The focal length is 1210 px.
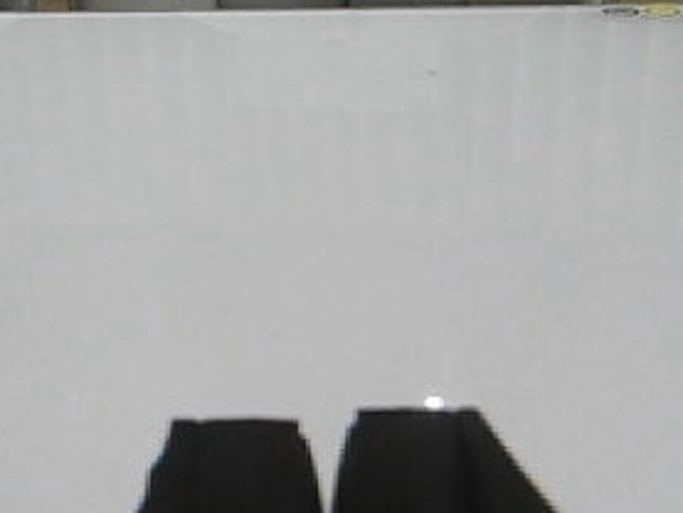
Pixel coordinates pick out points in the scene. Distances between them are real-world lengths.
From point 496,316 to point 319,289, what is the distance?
7.8cm

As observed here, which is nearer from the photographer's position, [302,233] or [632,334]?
[632,334]

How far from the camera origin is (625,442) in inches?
17.44

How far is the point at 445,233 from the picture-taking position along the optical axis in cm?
58.2

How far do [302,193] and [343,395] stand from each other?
0.581 ft

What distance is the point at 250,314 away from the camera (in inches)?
20.33

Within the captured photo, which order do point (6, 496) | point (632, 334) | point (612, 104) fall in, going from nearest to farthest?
point (6, 496) → point (632, 334) → point (612, 104)

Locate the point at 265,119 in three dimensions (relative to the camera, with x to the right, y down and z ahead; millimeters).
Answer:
(-45, -81, 709)

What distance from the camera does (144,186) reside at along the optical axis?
0.63m

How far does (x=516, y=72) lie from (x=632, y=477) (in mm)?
397

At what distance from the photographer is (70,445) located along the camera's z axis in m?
0.44

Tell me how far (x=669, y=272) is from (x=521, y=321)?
8.2 centimetres

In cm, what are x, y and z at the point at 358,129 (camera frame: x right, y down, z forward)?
(1.0, -7.3, 69.4)

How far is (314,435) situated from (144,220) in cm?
19.4

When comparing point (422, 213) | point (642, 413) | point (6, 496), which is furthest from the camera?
point (422, 213)

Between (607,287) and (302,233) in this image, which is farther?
(302,233)

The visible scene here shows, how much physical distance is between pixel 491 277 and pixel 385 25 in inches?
14.23

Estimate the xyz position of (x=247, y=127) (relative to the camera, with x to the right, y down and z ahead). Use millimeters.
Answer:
(-54, -75, 698)

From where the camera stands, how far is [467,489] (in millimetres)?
111

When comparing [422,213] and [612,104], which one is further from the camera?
[612,104]

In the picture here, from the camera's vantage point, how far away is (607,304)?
0.53m

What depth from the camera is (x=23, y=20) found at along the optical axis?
88.0 cm

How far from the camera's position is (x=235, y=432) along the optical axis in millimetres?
122
